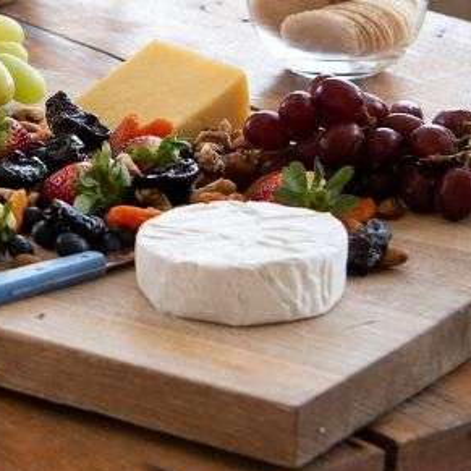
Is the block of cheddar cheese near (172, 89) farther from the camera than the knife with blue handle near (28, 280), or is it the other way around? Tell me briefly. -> Looks like the block of cheddar cheese.
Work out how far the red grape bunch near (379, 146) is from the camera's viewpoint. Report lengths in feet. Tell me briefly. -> Somewhere near 5.7 feet.
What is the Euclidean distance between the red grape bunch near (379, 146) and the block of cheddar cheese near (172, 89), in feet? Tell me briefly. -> I'd say 0.6 feet.
